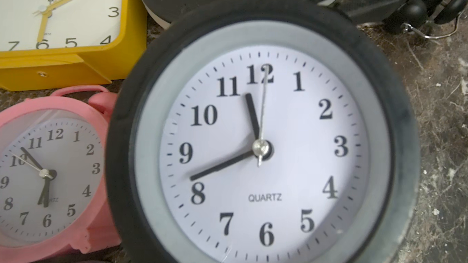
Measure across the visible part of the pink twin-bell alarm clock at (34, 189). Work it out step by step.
Real size ≈ 10.3 cm
Edge pixels: (18, 103), (48, 257)
Size in pixels = √((48 − 18)² + (257 − 103)²) = 157 px
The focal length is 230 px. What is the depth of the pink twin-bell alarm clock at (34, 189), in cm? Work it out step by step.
Depth = focal length × real size / size in pixels = 230 × 10.3 / 157 = 15.1 cm
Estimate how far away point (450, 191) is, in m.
0.21
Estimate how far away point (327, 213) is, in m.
0.08
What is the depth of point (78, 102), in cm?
16.9
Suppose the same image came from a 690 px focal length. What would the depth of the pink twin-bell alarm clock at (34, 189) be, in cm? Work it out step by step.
Depth = focal length × real size / size in pixels = 690 × 10.3 / 157 = 45.3 cm
